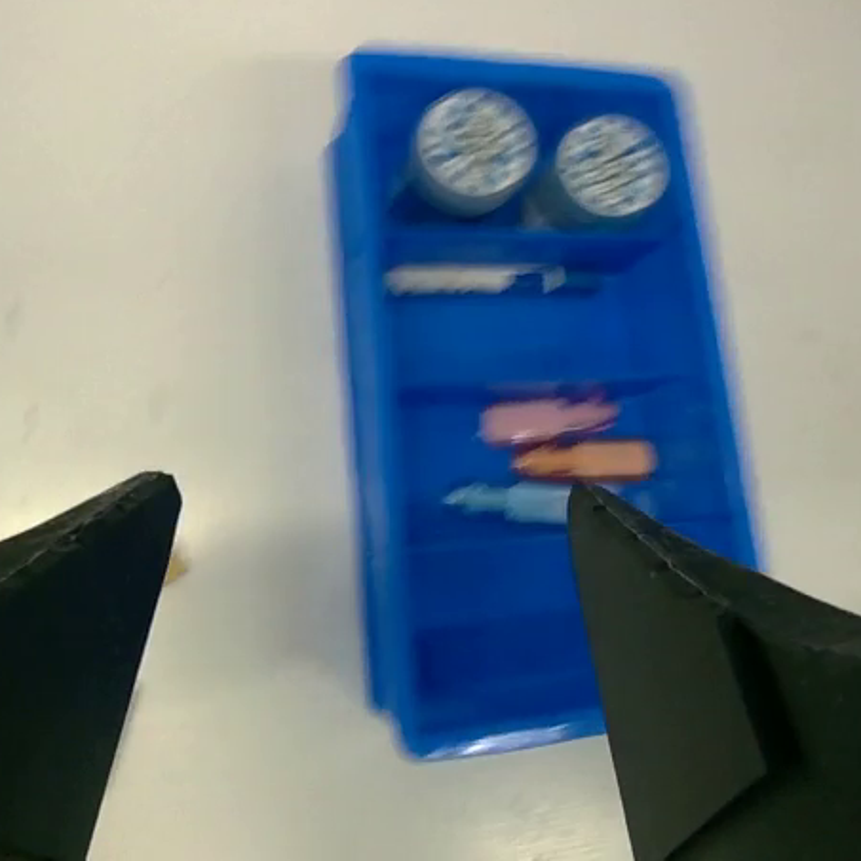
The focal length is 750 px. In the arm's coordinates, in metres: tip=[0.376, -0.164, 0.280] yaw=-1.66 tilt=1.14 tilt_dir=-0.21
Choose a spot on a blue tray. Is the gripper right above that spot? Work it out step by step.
Blue tray: at (479, 666)
Going straight down, the gripper lands at: (263, 556)
Error right in the picture ≈ 0.121 m
Error up in the picture ≈ -0.057 m
Picture right, in the arm's axes = (cos(yaw), sin(yaw)) = (cos(-1.66), sin(-1.66)) = (-0.089, -0.996)
Picture up, in the arm's axes = (-sin(yaw), cos(yaw)) = (0.996, -0.089)
Move = error right * picture right + error up * picture up = 0.121 * (-0.089, -0.996) + (-0.057) * (0.996, -0.089) = (-0.068, -0.115) m
New position = tip + move = (0.376, -0.164) + (-0.068, -0.115) = (0.308, -0.279) m
Distance to move = sqrt((-0.068)^2 + (-0.115)^2) = 0.134 m
Lined up (within 0.02 m)? 0.134 >= 0.02, so no
